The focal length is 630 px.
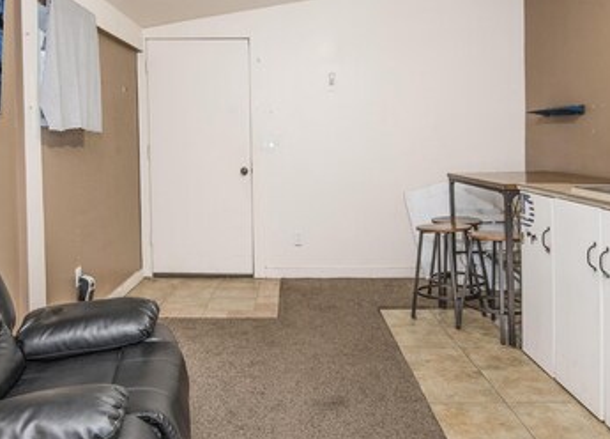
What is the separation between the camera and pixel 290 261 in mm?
5694

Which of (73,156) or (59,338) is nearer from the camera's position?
(59,338)

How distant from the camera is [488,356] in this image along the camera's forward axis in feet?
11.7

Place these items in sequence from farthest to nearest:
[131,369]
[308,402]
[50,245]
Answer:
[50,245] > [308,402] > [131,369]

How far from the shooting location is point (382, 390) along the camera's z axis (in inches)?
121

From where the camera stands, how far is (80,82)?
11.8ft

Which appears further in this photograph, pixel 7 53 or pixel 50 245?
pixel 50 245

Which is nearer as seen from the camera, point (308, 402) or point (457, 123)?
point (308, 402)

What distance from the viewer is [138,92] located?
550 centimetres

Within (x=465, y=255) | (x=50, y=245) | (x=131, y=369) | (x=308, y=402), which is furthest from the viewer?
(x=465, y=255)

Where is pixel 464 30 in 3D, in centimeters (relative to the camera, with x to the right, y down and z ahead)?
(132, -158, 548)

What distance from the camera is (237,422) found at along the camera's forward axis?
269 centimetres

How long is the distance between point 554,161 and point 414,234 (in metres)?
1.26

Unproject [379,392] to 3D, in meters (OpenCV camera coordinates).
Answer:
(0.35, 0.82, 3.05)

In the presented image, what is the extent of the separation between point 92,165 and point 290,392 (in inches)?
85.7

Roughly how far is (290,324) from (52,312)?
218 cm

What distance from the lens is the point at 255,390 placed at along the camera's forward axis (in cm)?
306

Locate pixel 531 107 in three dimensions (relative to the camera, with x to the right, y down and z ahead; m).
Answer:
(1.82, -0.91, 5.34)

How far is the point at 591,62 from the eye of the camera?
167 inches

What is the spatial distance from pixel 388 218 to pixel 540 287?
240cm

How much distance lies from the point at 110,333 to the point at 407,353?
197 centimetres

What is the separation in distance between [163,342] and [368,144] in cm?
368

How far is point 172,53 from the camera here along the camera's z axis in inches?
219
